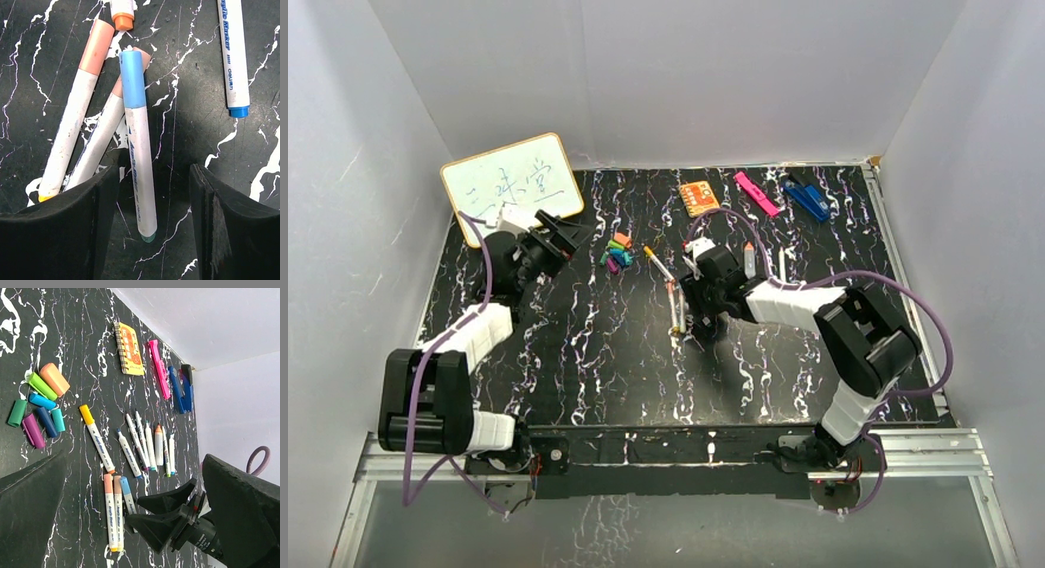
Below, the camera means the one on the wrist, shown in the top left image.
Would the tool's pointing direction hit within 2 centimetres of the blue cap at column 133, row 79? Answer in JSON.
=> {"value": false}
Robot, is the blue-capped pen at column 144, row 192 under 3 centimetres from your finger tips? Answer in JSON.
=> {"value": true}
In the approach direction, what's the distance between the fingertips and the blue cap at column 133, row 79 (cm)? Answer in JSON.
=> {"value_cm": 2.2}
